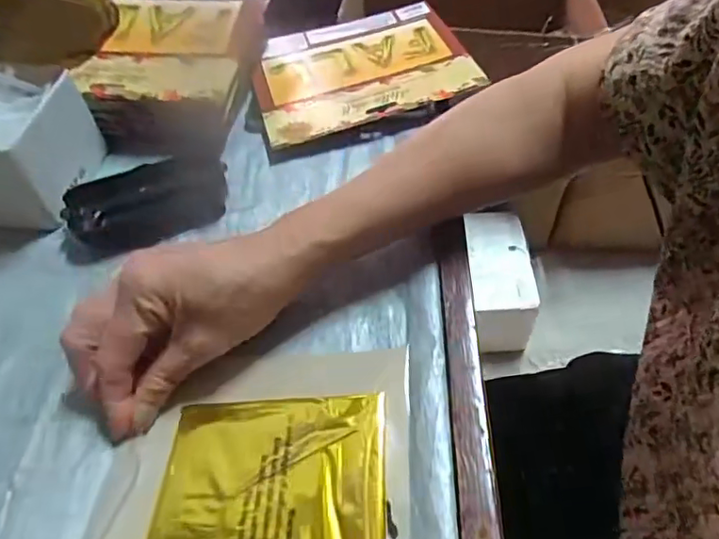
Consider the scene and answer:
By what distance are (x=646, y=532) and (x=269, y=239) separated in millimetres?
277

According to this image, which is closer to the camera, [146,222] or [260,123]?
[146,222]

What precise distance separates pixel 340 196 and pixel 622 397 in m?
0.340

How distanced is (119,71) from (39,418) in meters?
0.269

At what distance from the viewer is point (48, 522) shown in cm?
32.6

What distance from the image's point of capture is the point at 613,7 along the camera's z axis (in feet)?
3.894

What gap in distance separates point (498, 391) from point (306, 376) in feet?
0.847

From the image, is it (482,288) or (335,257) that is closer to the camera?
(335,257)

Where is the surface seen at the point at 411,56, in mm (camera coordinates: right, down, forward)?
(50, -201, 503)

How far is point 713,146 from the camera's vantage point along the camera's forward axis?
0.269 metres

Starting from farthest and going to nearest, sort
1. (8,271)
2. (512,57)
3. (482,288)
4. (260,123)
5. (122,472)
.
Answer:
(482,288), (512,57), (260,123), (8,271), (122,472)

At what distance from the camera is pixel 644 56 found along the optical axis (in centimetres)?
28.5

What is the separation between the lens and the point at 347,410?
0.329 metres

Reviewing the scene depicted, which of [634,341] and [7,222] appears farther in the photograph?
[634,341]

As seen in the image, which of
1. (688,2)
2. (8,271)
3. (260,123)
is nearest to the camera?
(688,2)

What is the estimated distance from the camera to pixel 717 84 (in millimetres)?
249

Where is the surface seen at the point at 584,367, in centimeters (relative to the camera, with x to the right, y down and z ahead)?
(21.8, 9.1, 53.0)

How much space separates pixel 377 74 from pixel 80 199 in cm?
26.0

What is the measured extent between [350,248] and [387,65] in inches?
9.34

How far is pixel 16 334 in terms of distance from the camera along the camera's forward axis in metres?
0.396

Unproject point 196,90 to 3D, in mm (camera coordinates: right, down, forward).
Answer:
(-126, -144, 449)

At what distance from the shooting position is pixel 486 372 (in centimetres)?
111.6

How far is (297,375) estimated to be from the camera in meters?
0.349
